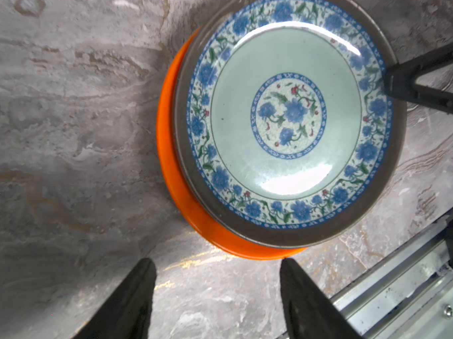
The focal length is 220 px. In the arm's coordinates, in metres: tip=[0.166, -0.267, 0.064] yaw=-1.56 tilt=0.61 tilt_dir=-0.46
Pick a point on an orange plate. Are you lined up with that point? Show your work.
Orange plate: pixel (176, 182)
Going straight down, the gripper lands at: (189, 232)
Gap right in the image ≈ -0.013 m
Gap up in the image ≈ 0.033 m
Image right, in the arm's axes = (cos(yaw), sin(yaw)) = (cos(-1.56), sin(-1.56)) = (0.011, -1.000)
Image up, in the arm's axes = (-sin(yaw), cos(yaw)) = (1.000, 0.011)
Move = gap right × image right + gap up × image up = -0.013 × (0.011, -1.000) + 0.033 × (1.000, 0.011) = (0.033, 0.013) m
Goal = tip + move = (0.166, -0.267) + (0.033, 0.013) = (0.199, -0.254) m
Length of the move = √(0.033² + 0.013²) = 0.035 m
Lined up (within 0.02 m)? 0.035 ≥ 0.02, so no
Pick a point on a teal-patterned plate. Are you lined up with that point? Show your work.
Teal-patterned plate: pixel (284, 113)
Going straight down, the gripper lands at: (189, 232)
Gap right in the image ≈ 0.060 m
Gap up in the image ≈ 0.074 m
Image right, in the arm's axes = (cos(yaw), sin(yaw)) = (cos(-1.56), sin(-1.56)) = (0.011, -1.000)
Image up, in the arm's axes = (-sin(yaw), cos(yaw)) = (1.000, 0.011)
Move = gap right × image right + gap up × image up = 0.060 × (0.011, -1.000) + 0.074 × (1.000, 0.011) = (0.075, -0.059) m
Goal = tip + move = (0.166, -0.267) + (0.075, -0.059) = (0.241, -0.326) m
Length of the move = √(0.075² + (-0.059)²) = 0.095 m
Lined up (within 0.02 m)? 0.095 ≥ 0.02, so no
